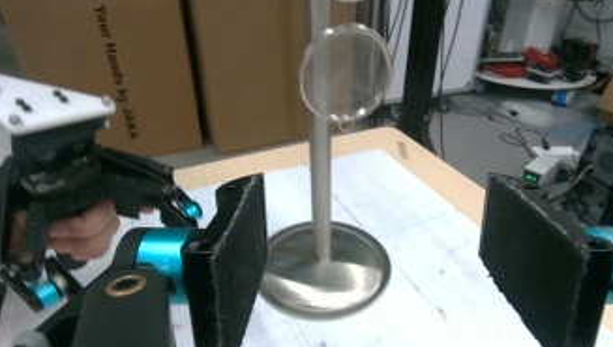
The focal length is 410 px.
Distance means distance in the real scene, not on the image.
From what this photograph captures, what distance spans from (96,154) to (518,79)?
2804mm

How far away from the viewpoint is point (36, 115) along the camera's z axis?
255mm

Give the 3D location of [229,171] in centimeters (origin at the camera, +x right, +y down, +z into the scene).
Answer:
(-11.7, -0.2, 63.9)

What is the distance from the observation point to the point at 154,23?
1693 millimetres

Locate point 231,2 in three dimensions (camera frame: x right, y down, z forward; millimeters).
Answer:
(-299, -688, 1690)

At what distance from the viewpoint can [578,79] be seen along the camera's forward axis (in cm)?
261.2

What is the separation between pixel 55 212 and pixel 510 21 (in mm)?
3183

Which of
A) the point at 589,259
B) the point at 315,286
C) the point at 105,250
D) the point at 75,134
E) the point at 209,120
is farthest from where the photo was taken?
the point at 209,120

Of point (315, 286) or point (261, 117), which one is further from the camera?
point (261, 117)

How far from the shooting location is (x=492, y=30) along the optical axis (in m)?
2.842

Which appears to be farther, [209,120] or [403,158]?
[209,120]

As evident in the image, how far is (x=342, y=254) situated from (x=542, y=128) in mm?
2292

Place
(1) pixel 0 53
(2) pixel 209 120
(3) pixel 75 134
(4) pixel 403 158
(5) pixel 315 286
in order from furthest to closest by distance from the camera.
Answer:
(1) pixel 0 53
(2) pixel 209 120
(4) pixel 403 158
(5) pixel 315 286
(3) pixel 75 134

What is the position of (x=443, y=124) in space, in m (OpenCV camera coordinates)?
(0.796, -0.282, 2.326)

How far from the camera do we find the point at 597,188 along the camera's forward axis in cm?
144.2

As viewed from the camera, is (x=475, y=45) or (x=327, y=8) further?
(x=475, y=45)

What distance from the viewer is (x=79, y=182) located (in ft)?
0.986

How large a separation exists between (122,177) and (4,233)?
0.269 feet

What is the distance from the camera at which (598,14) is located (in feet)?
9.493

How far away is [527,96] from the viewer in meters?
2.689

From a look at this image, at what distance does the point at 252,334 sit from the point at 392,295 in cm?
14.2

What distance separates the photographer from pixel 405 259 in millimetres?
444

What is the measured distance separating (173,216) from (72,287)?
3.17 inches
